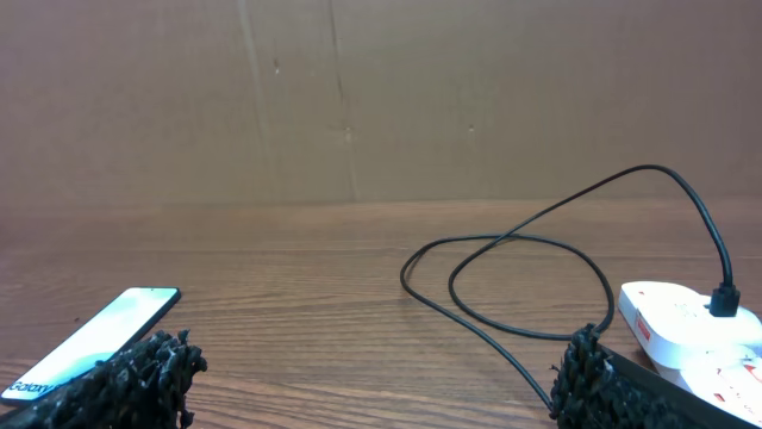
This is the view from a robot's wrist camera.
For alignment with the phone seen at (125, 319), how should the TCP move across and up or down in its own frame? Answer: Left 10.7 in / down 8.0 in.
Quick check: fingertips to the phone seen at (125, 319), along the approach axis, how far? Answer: 9.9 in.
